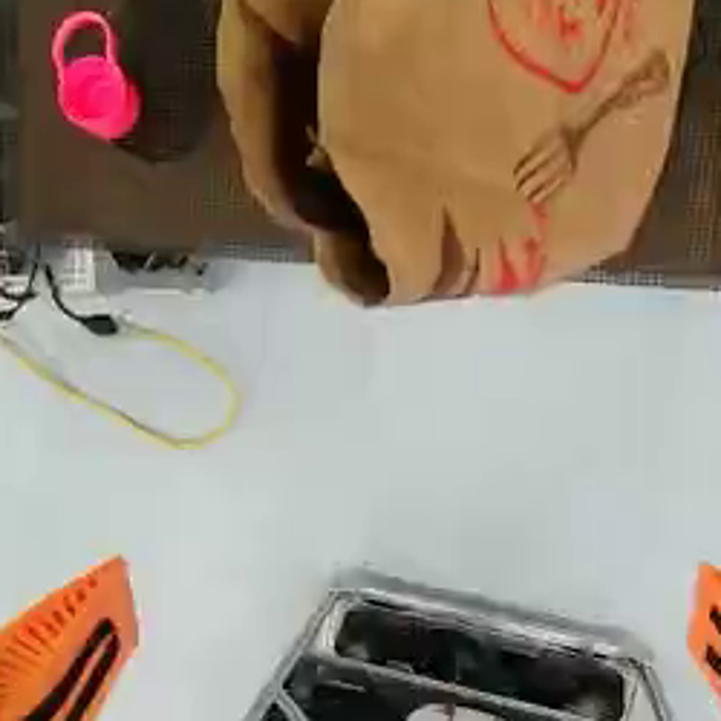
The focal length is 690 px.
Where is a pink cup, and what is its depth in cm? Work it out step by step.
Pixel: (102, 102)
Edges: (65, 20), (115, 140)
Apparent size = √((115 − 65)² + (140 − 20)²) = 130 px
Physical size ≈ 9.2 cm
Distance from the camera = focal length × physical size / apparent size = 690 × 9.2 / 130 = 48.8 cm
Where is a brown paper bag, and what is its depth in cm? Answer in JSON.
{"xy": [454, 59], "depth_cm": 25.4}
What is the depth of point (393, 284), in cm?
19.0
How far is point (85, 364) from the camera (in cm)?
125.0
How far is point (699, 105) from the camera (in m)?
0.461
